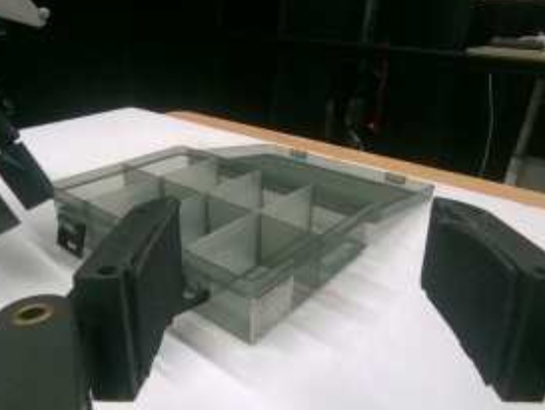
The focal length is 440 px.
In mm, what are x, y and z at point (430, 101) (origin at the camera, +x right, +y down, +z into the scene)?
(587, -386, 1630)

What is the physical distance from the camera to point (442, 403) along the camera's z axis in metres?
0.20

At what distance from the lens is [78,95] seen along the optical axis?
51.03 inches

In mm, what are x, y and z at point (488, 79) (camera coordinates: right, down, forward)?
(805, -470, 1635)

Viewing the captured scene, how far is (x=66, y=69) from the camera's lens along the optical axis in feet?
4.08

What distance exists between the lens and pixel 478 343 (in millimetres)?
83

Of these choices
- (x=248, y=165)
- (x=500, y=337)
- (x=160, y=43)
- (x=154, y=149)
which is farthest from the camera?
(x=160, y=43)

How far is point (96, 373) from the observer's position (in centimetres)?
7.1

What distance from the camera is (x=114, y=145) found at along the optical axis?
1.751ft

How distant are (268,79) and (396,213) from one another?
44.05 inches

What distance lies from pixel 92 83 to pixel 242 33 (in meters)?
0.49

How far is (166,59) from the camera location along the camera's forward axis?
150.2 cm

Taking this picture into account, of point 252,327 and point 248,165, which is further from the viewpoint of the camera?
point 248,165

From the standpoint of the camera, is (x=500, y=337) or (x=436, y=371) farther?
(x=436, y=371)

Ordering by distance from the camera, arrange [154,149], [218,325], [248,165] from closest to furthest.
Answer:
1. [218,325]
2. [248,165]
3. [154,149]

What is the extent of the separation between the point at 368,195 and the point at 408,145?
1423 mm

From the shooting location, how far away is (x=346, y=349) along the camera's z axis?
0.23 m

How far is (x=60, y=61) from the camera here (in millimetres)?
1221

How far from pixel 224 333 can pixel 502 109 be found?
171.0cm

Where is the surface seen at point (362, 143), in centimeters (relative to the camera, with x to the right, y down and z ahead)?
(44.1, -30.3, 214.6)

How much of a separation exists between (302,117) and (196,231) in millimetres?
1286

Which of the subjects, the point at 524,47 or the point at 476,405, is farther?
the point at 524,47

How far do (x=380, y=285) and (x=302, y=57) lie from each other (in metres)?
1.26
